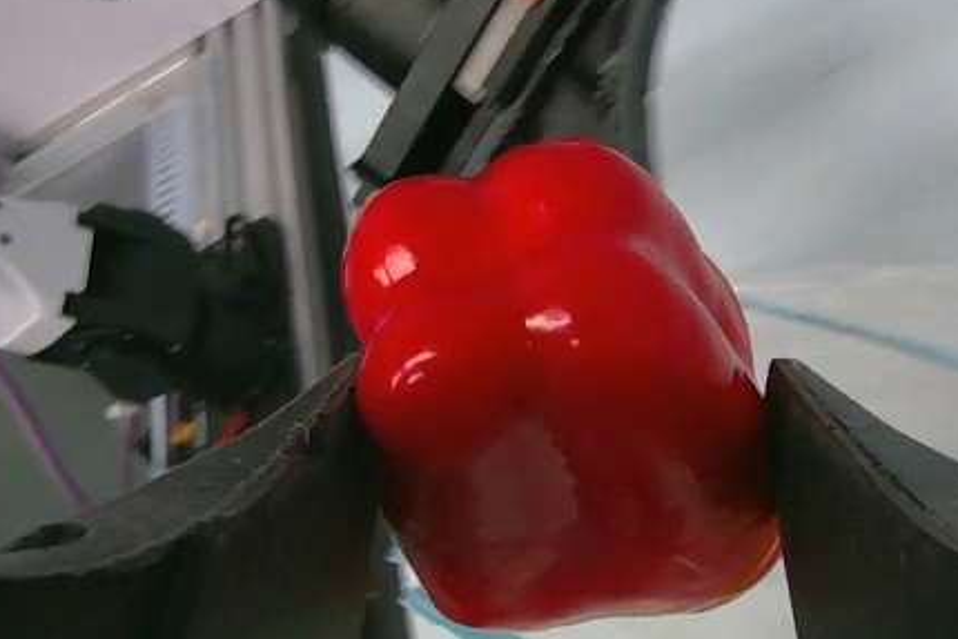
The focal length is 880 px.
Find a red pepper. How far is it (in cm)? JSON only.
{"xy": [562, 404], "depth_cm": 11.5}
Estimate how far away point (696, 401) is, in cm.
12.0
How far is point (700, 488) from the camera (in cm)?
12.4
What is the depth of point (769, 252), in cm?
45.3
